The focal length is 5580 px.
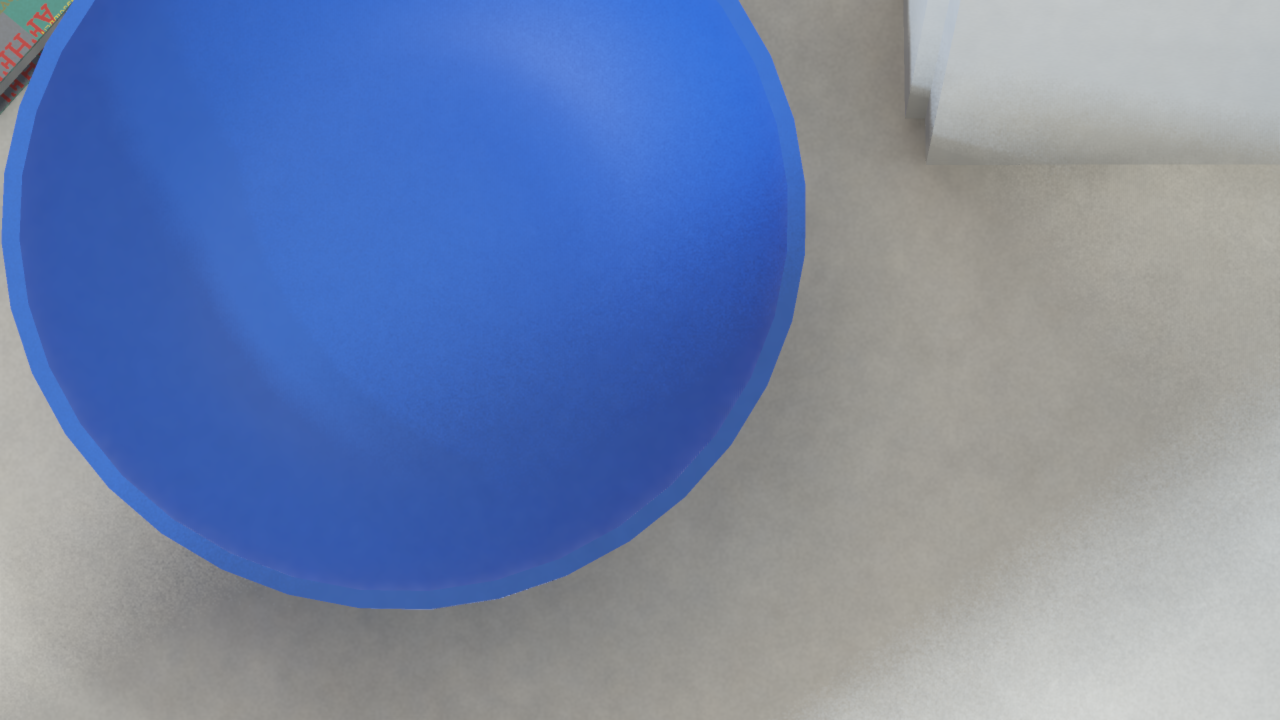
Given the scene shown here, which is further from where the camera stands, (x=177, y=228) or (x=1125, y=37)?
(x=177, y=228)

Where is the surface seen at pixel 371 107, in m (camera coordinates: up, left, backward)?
(0.044, 0.046, -0.963)

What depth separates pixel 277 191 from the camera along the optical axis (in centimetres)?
96.0

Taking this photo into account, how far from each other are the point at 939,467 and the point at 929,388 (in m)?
0.014

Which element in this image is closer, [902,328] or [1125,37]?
[1125,37]

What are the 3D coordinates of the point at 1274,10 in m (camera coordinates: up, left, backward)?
(0.055, -0.099, -0.875)

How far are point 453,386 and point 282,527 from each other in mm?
41

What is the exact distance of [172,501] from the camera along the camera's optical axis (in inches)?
36.38

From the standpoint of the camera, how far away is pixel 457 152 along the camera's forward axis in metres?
0.962

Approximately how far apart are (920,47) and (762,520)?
3.44 inches

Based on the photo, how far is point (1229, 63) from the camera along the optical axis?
90.5cm

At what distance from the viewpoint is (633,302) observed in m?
0.954

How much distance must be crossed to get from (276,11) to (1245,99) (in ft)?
0.547

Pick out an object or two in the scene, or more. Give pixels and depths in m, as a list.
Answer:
- bowl (403, 275): 0.957 m

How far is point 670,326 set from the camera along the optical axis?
949 millimetres

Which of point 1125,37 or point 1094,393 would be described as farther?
point 1094,393

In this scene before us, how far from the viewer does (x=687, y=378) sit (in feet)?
3.087

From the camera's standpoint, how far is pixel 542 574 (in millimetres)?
909
